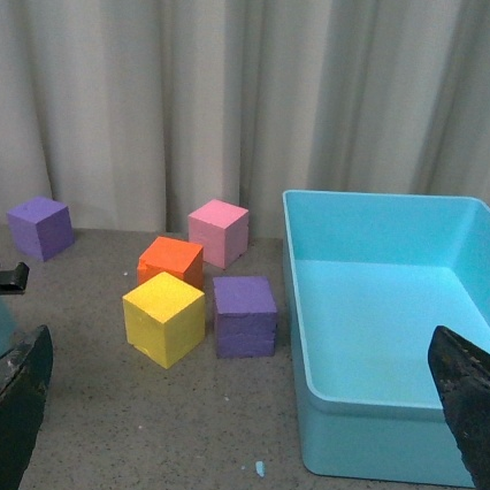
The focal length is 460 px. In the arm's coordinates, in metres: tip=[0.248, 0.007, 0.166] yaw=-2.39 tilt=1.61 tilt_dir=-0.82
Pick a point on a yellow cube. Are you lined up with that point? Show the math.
Yellow cube: at (163, 309)
Going straight down, the gripper lands: below the picture
Gap right in the picture ≈ -0.044 m
Gap up in the picture ≈ 0.277 m
Picture right, in the arm's axes = (cos(yaw), sin(yaw)) = (cos(-2.39), sin(-2.39)) = (-0.731, -0.683)
Picture up, in the arm's axes = (-sin(yaw), cos(yaw)) = (0.683, -0.731)
Move = gap right × picture right + gap up × picture up = -0.044 × (-0.731, -0.683) + 0.277 × (0.683, -0.731) = (0.221, -0.172) m
Goal = tip + move = (0.248, 0.007) + (0.221, -0.172) = (0.469, -0.165) m
Length of the move = √(0.221² + (-0.172)²) = 0.280 m
Lined up (within 0.02 m)? 0.280 ≥ 0.02, so no
